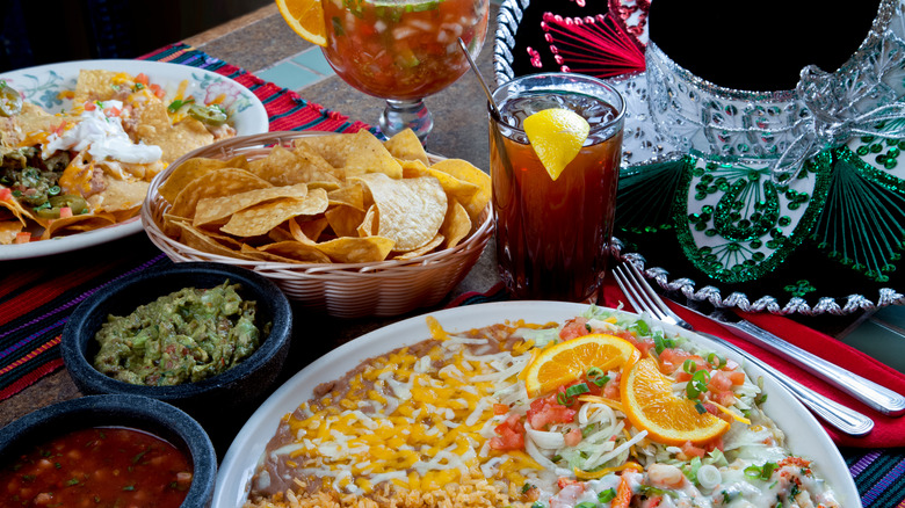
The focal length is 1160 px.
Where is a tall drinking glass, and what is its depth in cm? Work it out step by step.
Position in the image: (559, 205)
Opposite edges: (550, 298), (559, 73)
Size in the image = √((559 − 550)² + (298 − 73)²) = 225 px
True size ≈ 14.1 cm
Depth = focal length × true size / size in the image = 1160 × 14.1 / 225 = 72.7 cm
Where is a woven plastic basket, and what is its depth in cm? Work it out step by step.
Position in the image: (330, 278)
Opposite edges: (145, 198), (451, 289)
Size in the image = √((451 − 145)² + (289 − 198)²) = 319 px
True size ≈ 19.9 cm
Depth = focal length × true size / size in the image = 1160 × 19.9 / 319 = 72.4 cm
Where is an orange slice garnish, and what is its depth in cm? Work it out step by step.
Position in the image: (577, 361)
Opposite edges: (525, 377), (631, 343)
Size in the image = √((631 − 525)² + (377 − 343)²) = 111 px
True size ≈ 6.4 cm
Depth = focal length × true size / size in the image = 1160 × 6.4 / 111 = 66.9 cm
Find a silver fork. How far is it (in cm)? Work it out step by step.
Position in the image: (798, 390)
Opposite edges: (613, 271), (868, 432)
Size in the image = √((868 − 613)² + (432 − 271)²) = 302 px
True size ≈ 17.7 cm
Depth = focal length × true size / size in the image = 1160 × 17.7 / 302 = 68.0 cm
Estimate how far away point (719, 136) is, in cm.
76.5
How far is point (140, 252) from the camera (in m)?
0.82
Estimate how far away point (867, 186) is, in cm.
72.7
